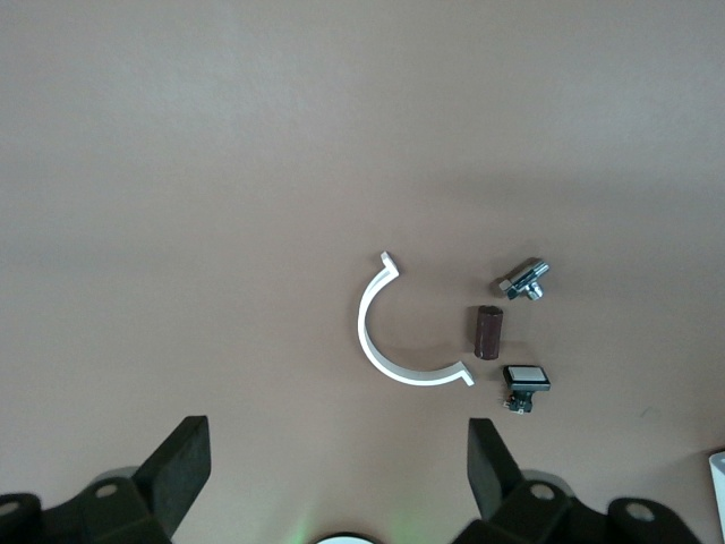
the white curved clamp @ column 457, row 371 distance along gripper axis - 383 mm
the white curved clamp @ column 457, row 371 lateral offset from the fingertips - 124 mm right
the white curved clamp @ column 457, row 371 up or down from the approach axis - down
